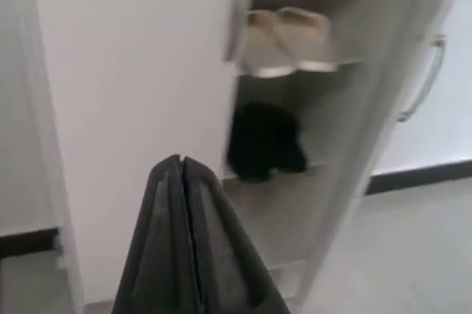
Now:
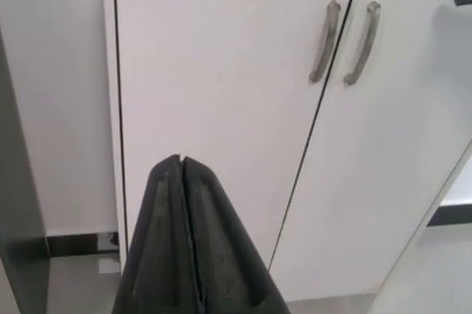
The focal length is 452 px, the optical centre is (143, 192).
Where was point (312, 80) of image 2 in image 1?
[225, 60]
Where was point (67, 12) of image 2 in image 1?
out of view
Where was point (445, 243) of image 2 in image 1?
[376, 211]
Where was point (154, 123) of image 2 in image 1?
[81, 110]
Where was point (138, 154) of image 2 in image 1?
[68, 142]
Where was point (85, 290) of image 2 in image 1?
[37, 287]
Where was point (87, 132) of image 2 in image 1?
[25, 129]
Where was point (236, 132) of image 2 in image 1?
[161, 115]
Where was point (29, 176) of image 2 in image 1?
out of view
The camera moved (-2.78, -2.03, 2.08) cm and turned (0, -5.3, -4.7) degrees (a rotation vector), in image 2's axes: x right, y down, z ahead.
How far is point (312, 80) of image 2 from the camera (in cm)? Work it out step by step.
In image 1: (225, 60)
Lens distortion: small
With the camera's turn undone = (225, 60) rotated by (0, 5.3, 4.7) degrees = (280, 66)
Disparity in x = 280 - 312 = -32 px
Pixels from centre = 280 - 143 = 137 px
Depth = (focal length × move right - pixels from centre × move ahead) / disparity = (452 × (-2.78) - 137 × 2.08) / (-32) = (-1256.56 - 284.96) / (-32) = -1541.52 / (-32) = 48.2 cm
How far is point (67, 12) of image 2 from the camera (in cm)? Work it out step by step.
In image 1: out of view, so can't triangulate
Depth by eye ≈ 66.9 cm
